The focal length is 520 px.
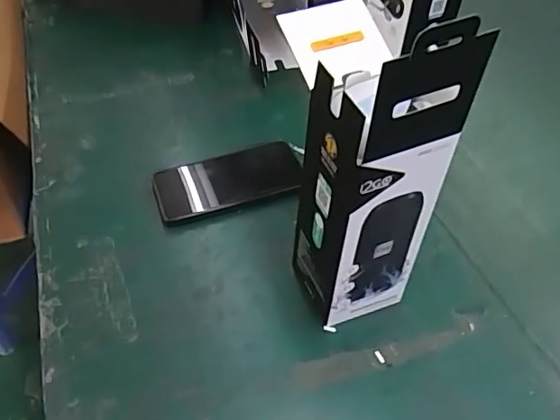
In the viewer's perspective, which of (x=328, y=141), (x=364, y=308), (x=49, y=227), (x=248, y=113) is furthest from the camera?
(x=248, y=113)

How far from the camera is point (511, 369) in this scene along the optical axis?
0.449 m

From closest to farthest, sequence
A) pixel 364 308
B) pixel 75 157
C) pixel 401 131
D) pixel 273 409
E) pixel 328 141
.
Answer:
pixel 401 131 < pixel 328 141 < pixel 273 409 < pixel 364 308 < pixel 75 157

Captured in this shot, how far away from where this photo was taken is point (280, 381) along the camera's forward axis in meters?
0.438

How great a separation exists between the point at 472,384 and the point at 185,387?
231 millimetres

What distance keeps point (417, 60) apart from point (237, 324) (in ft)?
0.938

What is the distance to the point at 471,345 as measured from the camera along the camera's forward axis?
464 millimetres

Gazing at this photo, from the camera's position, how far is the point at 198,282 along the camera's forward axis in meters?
0.503

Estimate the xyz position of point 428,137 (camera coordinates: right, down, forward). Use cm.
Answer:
(9.1, -4.5, 32.9)

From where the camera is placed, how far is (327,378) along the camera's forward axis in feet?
1.450

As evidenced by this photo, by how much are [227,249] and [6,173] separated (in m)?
0.434

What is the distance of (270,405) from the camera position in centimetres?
42.4

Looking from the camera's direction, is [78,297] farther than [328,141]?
Yes

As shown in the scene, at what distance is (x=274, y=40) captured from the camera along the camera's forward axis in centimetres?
72.0

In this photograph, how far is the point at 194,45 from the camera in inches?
31.54

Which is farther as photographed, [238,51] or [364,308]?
[238,51]

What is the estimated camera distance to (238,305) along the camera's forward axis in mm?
483

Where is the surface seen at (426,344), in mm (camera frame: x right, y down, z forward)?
(124, 114, 465)

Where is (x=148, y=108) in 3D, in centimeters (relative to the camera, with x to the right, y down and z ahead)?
(-17.6, -13.5, 66.9)

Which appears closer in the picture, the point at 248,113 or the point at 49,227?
the point at 49,227

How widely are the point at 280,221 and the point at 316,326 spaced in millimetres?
122

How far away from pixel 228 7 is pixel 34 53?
0.319 metres

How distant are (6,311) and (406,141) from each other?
113.9 centimetres
